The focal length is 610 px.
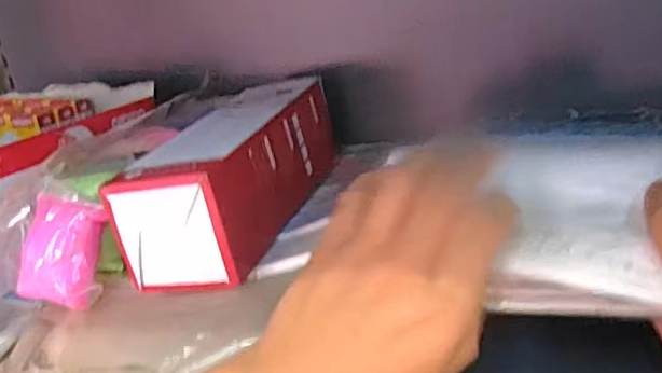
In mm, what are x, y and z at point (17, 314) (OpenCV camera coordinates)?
(-211, 86, 407)

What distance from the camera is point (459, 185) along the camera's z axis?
0.260m

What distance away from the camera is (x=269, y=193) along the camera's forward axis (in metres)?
0.388

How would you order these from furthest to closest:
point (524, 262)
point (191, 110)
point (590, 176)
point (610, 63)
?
1. point (191, 110)
2. point (610, 63)
3. point (590, 176)
4. point (524, 262)

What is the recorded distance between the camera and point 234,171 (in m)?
0.347

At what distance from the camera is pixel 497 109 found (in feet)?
1.730

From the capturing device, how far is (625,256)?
277mm

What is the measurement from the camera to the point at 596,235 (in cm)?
28.7

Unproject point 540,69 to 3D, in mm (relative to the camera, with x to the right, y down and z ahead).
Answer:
(181, -101, 524)

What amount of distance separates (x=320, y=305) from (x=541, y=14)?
0.386 metres

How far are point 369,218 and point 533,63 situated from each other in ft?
1.082

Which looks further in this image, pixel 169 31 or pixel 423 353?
pixel 169 31

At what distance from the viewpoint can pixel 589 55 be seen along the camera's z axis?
0.511 m

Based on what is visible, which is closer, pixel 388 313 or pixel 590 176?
pixel 388 313

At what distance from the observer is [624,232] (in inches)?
11.35

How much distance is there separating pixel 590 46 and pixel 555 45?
28mm

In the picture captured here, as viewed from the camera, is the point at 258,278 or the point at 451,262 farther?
the point at 258,278

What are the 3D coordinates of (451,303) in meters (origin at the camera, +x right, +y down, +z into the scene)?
(0.047, 0.046, 0.238)

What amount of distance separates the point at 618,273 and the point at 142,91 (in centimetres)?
42.4

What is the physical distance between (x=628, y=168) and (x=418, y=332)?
0.560 ft

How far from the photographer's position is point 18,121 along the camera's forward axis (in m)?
0.530

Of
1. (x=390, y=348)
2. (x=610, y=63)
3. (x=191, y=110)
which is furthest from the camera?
(x=191, y=110)

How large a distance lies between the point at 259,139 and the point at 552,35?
29.3 centimetres
